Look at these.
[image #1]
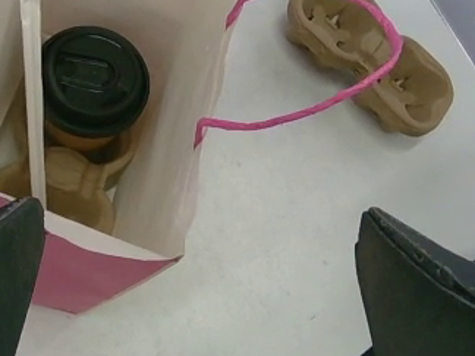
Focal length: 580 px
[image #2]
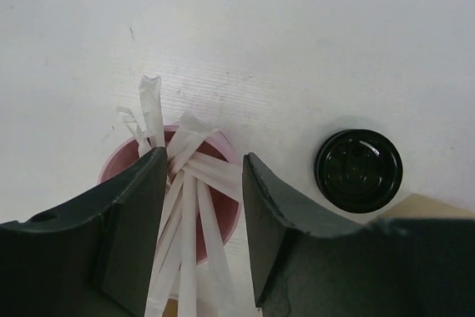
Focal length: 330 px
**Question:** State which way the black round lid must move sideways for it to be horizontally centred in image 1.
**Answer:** Right.

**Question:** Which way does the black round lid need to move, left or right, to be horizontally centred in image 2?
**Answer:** Left.

